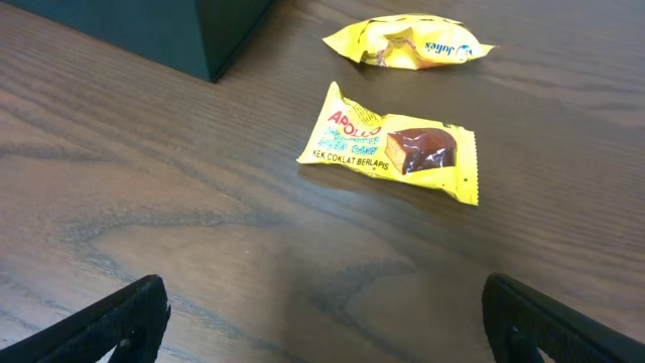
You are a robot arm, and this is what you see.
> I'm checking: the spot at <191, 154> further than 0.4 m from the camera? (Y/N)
N
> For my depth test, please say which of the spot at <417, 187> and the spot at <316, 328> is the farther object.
the spot at <417, 187>
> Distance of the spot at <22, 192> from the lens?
0.176 m
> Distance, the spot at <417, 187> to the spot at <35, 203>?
0.220 m
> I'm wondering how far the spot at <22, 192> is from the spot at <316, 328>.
0.175 m
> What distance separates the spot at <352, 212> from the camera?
0.198 m
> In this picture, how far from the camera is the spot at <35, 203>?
0.174 m
